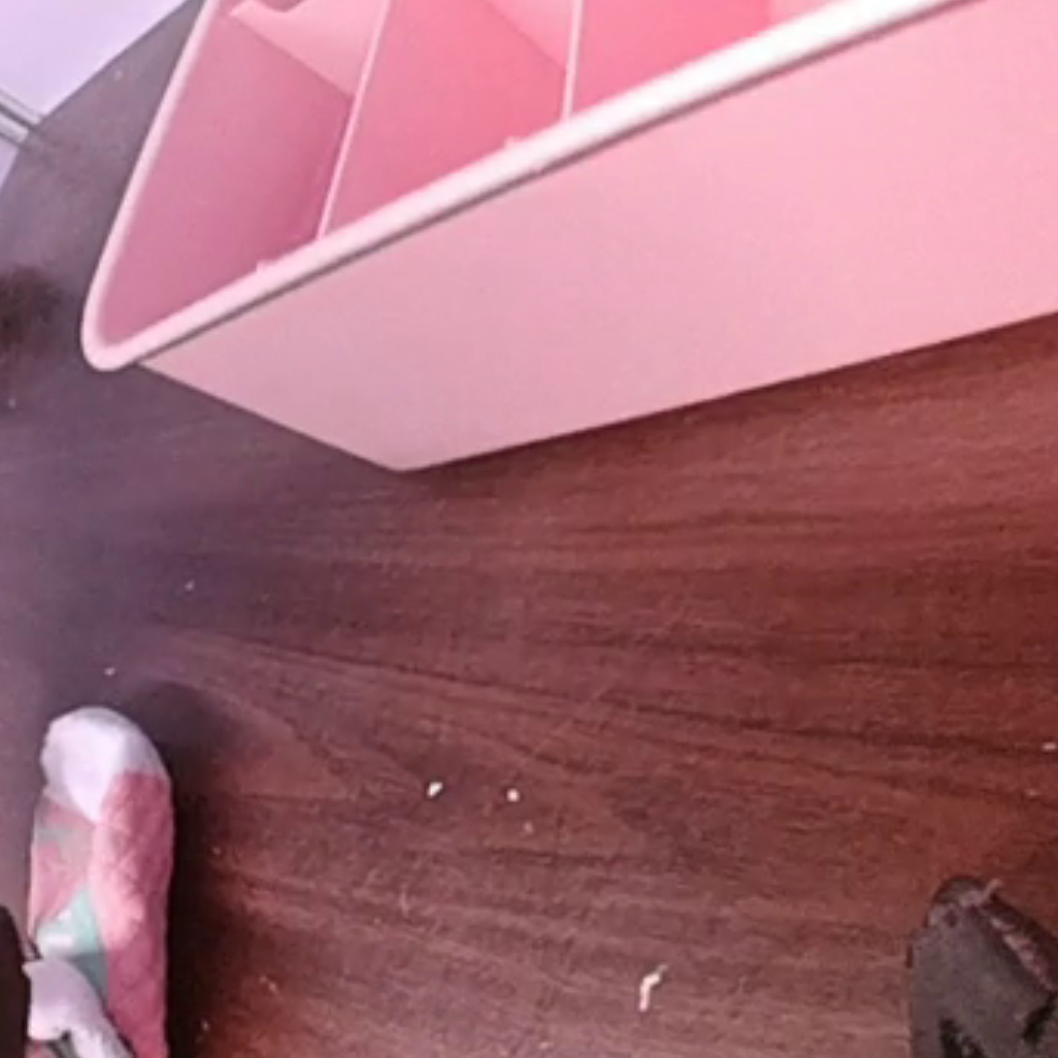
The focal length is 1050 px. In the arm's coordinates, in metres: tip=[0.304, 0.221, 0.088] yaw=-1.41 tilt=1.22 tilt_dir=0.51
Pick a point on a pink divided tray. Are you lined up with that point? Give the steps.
Pink divided tray: pixel (929, 4)
Where the gripper would land, going straight down: (817, 984)
Error right in the image ≈ 0.074 m
Error up in the image ≈ 0.077 m
Image right, in the arm's axes = (cos(yaw), sin(yaw)) = (cos(-1.41), sin(-1.41)) = (0.160, -0.987)
Image up, in the arm's axes = (-sin(yaw), cos(yaw)) = (0.987, 0.160)
Move = error right × image right + error up × image up = 0.074 × (0.160, -0.987) + 0.077 × (0.987, 0.160) = (0.088, -0.061) m
Target = tip + move = (0.304, 0.221) + (0.088, -0.061) = (0.392, 0.160) m
Length of the move = √(0.088² + (-0.061)²) = 0.107 m
Lined up (within 0.02 m)? 0.107 ≥ 0.02, so no
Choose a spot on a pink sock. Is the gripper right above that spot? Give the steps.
Pink sock: pixel (103, 833)
Where the gripper would land, going straight down: (817, 984)
Error right in the image ≈ -0.174 m
Error up in the image ≈ 0.052 m
Image right, in the arm's axes = (cos(yaw), sin(yaw)) = (cos(-1.41), sin(-1.41)) = (0.160, -0.987)
Image up, in the arm's axes = (-sin(yaw), cos(yaw)) = (0.987, 0.160)
Move = error right × image right + error up × image up = -0.174 × (0.160, -0.987) + 0.052 × (0.987, 0.160) = (0.023, 0.180) m
Target = tip + move = (0.304, 0.221) + (0.023, 0.180) = (0.327, 0.401) m
Length of the move = √(0.023² + 0.180²) = 0.181 m
Lined up (within 0.02 m)? 0.181 ≥ 0.02, so no
